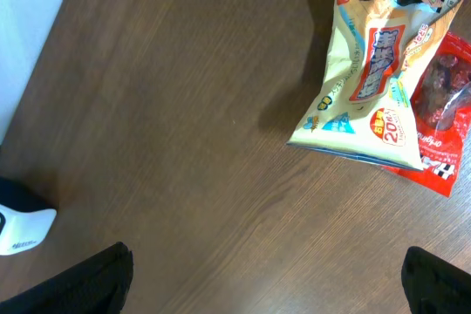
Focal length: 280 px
1. If this image were displayed mirrored, would the red bag seen at <465, 78> show up on the left or right half? Format: JSON
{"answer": "left"}
2. If you guide a person facing the camera toward the cream-and-yellow printed snack bag seen at <357, 126> by clock directions, with 12 straight ahead, is it closer to 9 o'clock or 3 o'clock? Format: JSON
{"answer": "9 o'clock"}
